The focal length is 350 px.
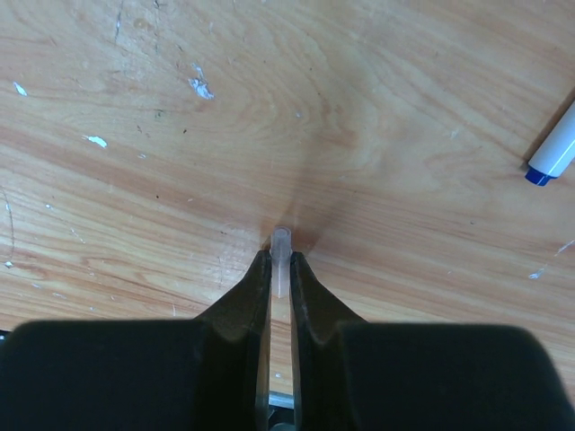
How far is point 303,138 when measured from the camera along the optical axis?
0.12m

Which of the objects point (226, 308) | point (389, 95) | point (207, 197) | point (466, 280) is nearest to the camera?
point (226, 308)

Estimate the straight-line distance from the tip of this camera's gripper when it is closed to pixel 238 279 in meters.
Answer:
0.02

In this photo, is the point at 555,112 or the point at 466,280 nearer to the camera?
the point at 555,112

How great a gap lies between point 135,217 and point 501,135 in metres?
0.14

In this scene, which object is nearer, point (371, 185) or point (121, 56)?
point (121, 56)

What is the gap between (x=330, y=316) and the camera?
0.08 metres

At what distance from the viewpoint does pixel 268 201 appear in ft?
0.44

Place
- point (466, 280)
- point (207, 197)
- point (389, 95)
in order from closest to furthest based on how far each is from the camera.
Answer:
point (389, 95) → point (207, 197) → point (466, 280)

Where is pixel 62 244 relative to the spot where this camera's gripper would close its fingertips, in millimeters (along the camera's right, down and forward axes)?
(-90, -6, 1)

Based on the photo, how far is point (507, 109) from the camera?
0.366ft

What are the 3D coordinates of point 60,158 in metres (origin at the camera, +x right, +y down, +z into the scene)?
(-0.081, -0.020, 0.125)

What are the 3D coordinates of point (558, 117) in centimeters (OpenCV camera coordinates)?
(8.9, -3.1, 11.2)

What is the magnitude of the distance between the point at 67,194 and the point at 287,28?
0.336 feet

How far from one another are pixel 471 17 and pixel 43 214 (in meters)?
0.17

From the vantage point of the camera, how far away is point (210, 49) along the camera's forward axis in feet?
0.34

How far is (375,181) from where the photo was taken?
0.13m

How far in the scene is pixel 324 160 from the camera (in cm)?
12.4

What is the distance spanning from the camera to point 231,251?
0.15 metres

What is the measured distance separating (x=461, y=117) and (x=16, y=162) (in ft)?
0.52

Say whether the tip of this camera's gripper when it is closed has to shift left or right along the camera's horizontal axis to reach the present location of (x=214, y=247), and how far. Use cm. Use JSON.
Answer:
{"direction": "left", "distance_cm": 2.4}

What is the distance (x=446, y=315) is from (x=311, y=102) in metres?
0.13

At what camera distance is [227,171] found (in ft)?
0.42

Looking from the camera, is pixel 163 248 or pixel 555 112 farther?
pixel 163 248

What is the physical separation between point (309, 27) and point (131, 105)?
0.06 m

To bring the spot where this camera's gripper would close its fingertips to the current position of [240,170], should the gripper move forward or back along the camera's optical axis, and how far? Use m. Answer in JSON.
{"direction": "back", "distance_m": 0.022}

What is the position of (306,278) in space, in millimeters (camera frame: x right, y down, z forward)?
(7, 21, 111)
